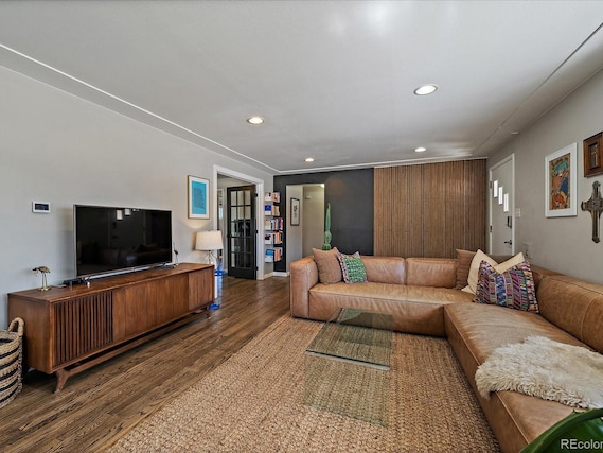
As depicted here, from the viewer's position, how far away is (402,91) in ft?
7.79

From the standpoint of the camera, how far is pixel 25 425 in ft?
5.02

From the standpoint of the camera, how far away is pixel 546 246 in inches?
109

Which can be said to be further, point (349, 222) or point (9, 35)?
point (349, 222)

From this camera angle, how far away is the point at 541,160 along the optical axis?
2897mm

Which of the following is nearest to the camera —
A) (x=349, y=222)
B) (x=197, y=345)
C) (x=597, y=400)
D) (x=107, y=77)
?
(x=597, y=400)

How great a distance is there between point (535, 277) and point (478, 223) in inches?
98.3

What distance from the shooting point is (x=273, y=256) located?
5870mm

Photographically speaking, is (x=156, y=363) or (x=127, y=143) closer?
(x=156, y=363)

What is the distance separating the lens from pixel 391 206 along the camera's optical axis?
5.26 metres

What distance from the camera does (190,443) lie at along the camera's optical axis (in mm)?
1445

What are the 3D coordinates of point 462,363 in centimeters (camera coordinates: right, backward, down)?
(120, -210, 103)

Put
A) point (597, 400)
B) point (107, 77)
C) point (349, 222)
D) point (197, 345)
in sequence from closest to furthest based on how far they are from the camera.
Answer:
point (597, 400) → point (107, 77) → point (197, 345) → point (349, 222)

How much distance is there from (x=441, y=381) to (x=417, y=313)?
2.78ft

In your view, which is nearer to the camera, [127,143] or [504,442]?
[504,442]

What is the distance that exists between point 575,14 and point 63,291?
146 inches

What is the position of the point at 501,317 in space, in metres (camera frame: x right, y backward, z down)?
(1.55, -2.20, 0.71)

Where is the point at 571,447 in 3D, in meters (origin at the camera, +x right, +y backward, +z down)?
(0.38, -0.40, 0.31)

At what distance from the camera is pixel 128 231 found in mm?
2615

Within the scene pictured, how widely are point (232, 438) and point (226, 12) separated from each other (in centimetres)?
232

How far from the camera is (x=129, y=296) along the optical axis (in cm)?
232

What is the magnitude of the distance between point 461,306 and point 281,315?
1.99 m

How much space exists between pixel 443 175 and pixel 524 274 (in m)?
2.84
